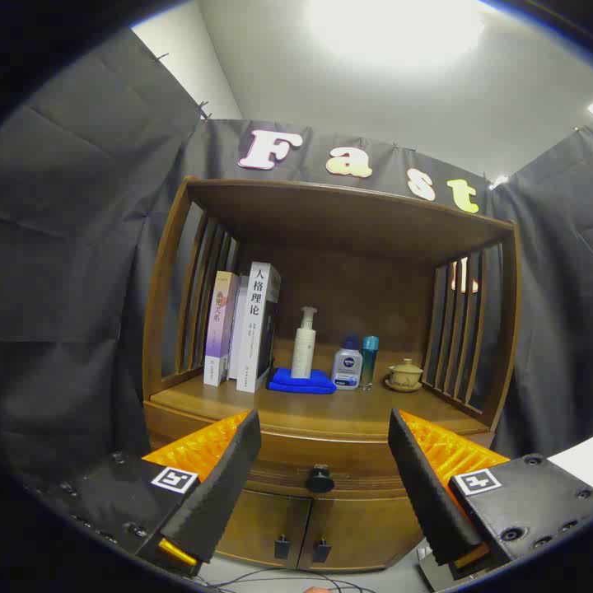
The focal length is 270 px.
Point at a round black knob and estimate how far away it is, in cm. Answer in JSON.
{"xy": [320, 483], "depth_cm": 27.0}
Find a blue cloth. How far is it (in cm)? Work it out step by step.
Location: (316, 384)
Edge pixels: (271, 379), (332, 382)
Size in the image = √((332 - 271)² + (382 - 379)²) = 61 px
Physical size ≈ 12.0 cm
Distance = focal length × physical size / size in the image = 270 × 12.0 / 61 = 53.1 cm
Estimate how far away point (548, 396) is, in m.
0.75
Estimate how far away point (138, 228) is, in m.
0.78
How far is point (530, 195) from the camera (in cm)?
111.0
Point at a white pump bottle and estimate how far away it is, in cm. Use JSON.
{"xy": [305, 334], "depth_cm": 57.0}
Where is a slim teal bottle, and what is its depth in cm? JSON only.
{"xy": [371, 338], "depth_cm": 58.9}
